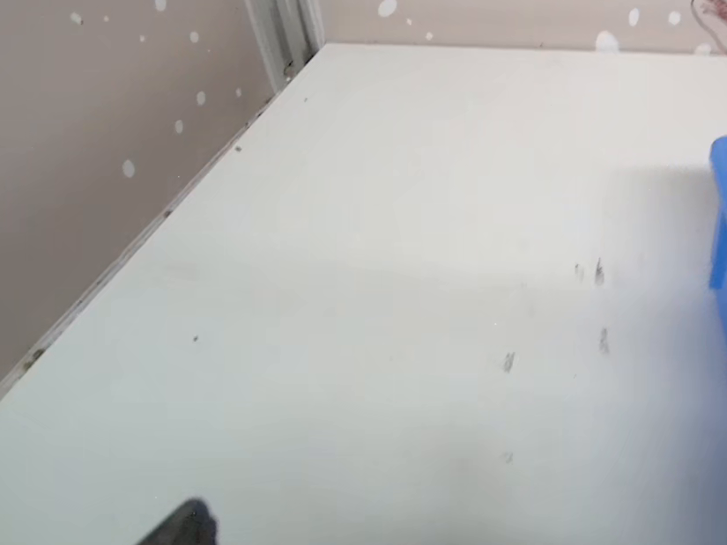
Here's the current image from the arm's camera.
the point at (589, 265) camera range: 0.262 m
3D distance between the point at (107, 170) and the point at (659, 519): 0.359 m
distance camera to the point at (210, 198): 0.363 m
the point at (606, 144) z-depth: 0.321 m
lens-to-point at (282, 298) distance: 0.294 m
